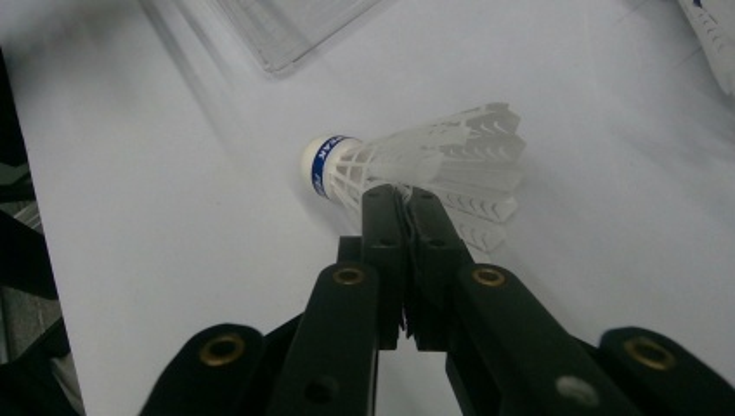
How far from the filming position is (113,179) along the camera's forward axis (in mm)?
199

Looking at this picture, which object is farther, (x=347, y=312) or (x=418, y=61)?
(x=418, y=61)

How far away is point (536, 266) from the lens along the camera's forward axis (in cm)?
13.1

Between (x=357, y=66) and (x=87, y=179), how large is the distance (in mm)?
159

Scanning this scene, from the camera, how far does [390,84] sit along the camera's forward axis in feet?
0.58

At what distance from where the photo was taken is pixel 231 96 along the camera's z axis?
0.654ft

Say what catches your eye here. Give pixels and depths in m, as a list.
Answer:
- shuttlecock [416,165]: 0.110 m

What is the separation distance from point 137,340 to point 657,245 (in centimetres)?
20.2

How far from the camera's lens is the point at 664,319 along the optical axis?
116mm

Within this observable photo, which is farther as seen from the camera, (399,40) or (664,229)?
(399,40)

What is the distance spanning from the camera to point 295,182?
169 mm

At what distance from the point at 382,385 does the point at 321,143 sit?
0.09 metres

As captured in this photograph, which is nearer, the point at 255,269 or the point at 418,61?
the point at 255,269

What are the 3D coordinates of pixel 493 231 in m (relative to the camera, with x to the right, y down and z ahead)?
(0.044, 0.008, 0.131)

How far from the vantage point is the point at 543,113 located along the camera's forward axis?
0.498 feet

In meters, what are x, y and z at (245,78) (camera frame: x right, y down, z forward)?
(-0.065, -0.070, 0.202)

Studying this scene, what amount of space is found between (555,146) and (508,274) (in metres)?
0.09

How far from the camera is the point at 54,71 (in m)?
0.25
